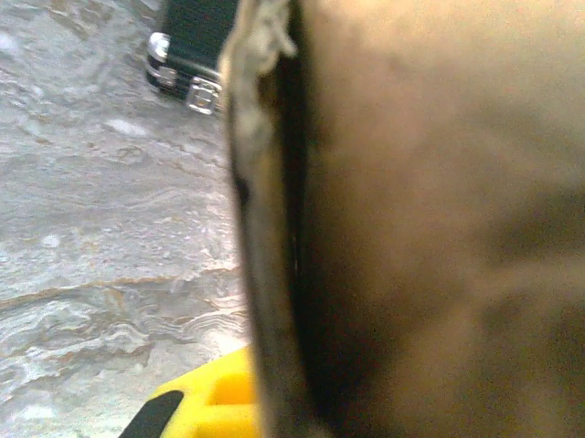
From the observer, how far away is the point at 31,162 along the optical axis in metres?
0.273

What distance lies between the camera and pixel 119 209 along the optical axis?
29.2 cm

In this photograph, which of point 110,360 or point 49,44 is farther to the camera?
point 49,44

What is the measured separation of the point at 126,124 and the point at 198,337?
195 millimetres

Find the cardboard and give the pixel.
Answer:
[411, 229]

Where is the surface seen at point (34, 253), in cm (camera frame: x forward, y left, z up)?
(25.7, 19.1, -2.4)

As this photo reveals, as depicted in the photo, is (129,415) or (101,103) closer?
(129,415)

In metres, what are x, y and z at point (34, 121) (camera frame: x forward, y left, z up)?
(0.283, 0.209, 0.078)

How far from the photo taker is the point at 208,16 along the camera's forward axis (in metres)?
0.308

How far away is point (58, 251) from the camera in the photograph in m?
0.264

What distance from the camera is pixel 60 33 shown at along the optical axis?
1.026ft

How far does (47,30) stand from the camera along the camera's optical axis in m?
0.308

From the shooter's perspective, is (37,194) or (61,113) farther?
(61,113)

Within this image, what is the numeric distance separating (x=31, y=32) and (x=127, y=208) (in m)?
0.173

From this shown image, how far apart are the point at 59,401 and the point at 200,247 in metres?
0.144

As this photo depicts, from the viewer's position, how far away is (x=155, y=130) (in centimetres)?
32.5

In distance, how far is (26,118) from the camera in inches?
11.06

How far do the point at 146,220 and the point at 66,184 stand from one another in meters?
0.065
